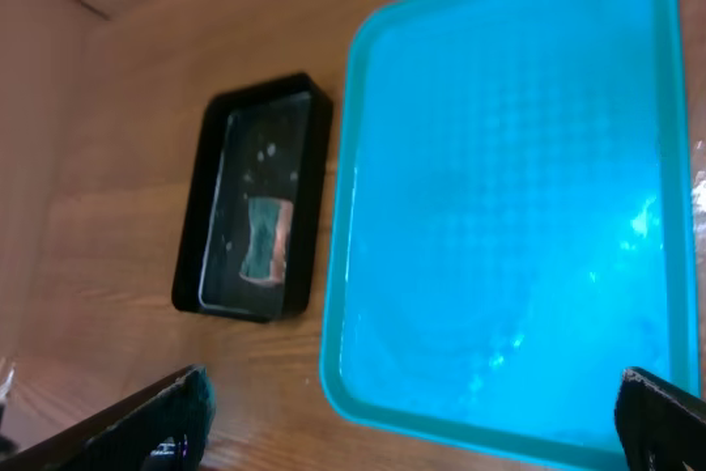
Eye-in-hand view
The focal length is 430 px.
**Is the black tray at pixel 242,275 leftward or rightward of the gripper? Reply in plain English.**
In this image, the black tray at pixel 242,275 sits on the gripper's left.

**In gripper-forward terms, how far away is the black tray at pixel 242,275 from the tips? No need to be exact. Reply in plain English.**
Counting only the direction the gripper points, the black tray at pixel 242,275 is ahead of the jaw tips by 34 centimeters.

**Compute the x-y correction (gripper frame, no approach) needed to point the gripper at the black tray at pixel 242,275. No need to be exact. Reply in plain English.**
In the gripper's own frame, pointing the fingers straight at the black tray at pixel 242,275 calls for a shift of 19 centimeters to the left and 17 centimeters down.

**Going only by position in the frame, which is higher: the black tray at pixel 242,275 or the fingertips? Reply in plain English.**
The black tray at pixel 242,275 is higher in the frame.

